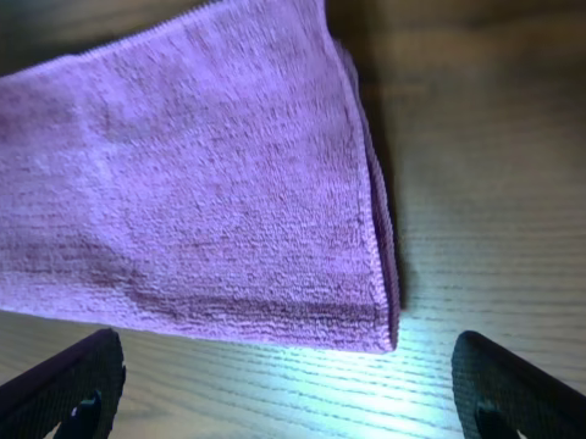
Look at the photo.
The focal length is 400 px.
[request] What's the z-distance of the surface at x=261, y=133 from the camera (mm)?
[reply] 176 millimeters from the camera.
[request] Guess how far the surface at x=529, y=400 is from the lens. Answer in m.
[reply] Its depth is about 0.068 meters.
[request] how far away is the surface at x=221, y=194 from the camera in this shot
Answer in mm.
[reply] 193 millimeters, roughly.
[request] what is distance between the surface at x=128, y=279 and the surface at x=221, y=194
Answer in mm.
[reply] 78 millimeters or so.
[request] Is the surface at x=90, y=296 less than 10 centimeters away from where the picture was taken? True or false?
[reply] false
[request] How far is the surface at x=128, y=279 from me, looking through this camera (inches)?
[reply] Close to 8.6 inches.
